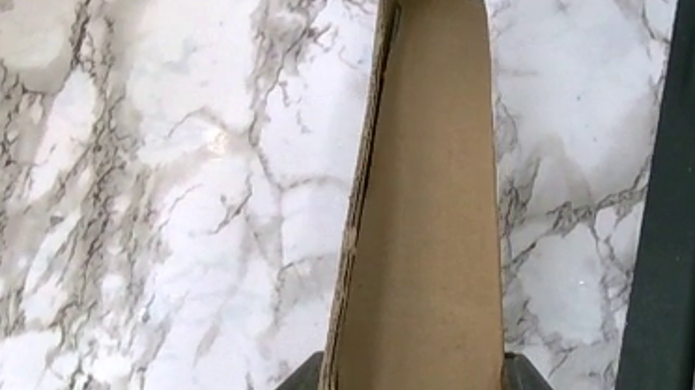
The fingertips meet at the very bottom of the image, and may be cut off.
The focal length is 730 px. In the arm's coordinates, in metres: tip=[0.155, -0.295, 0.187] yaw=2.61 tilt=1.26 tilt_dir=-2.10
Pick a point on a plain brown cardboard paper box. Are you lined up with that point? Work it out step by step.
Plain brown cardboard paper box: pixel (428, 290)
Going straight down, the gripper lands at: (420, 371)
Gap right in the image: about 0.002 m
Gap up in the image: about 0.014 m
Image right, in the arm's axes = (cos(yaw), sin(yaw)) = (cos(2.61), sin(2.61)) = (-0.862, 0.507)
Image up, in the arm's axes = (-sin(yaw), cos(yaw)) = (-0.507, -0.862)
Move = gap right * image right + gap up * image up = 0.002 * (-0.862, 0.507) + 0.014 * (-0.507, -0.862) = (-0.009, -0.011) m
New position = tip + move = (0.155, -0.295) + (-0.009, -0.011) = (0.146, -0.306) m
Length of the move = sqrt((-0.009)^2 + (-0.011)^2) = 0.014 m
Lined up (within 0.02 m)? 0.014 < 0.02, so yes
